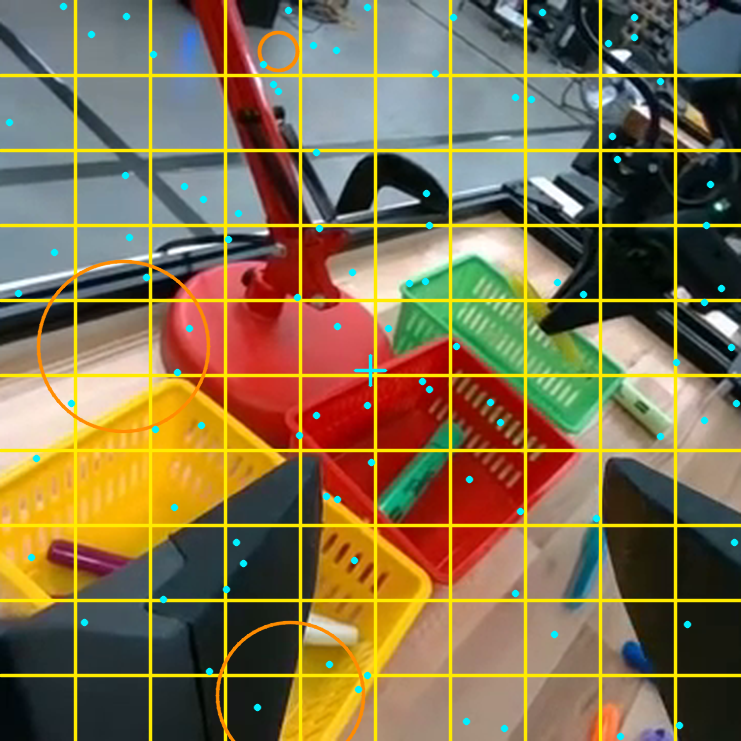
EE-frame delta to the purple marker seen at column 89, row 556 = 14.7 cm to the left; 11.2 cm down; 13.9 cm forward
